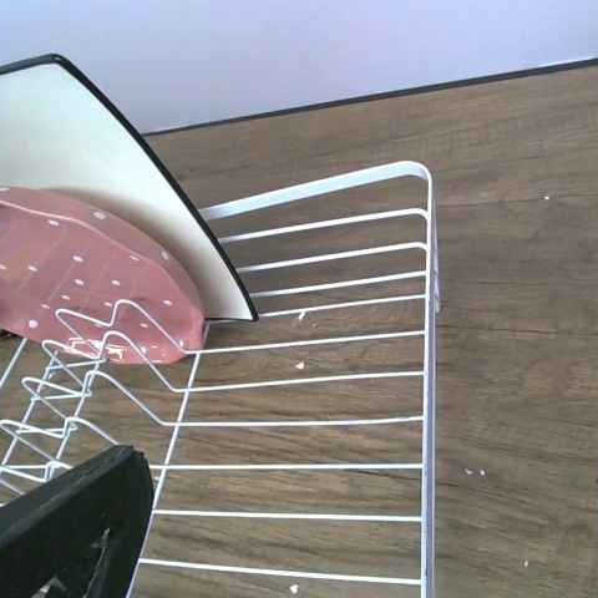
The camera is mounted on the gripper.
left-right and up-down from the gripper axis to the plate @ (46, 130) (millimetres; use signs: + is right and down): [-195, -41]
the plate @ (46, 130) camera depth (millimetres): 286
